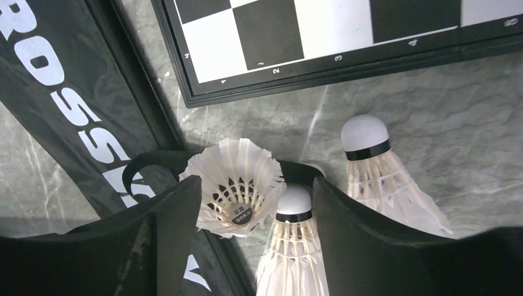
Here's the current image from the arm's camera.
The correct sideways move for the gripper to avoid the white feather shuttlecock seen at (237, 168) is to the right.
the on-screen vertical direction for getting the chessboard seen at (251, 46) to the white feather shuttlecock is down
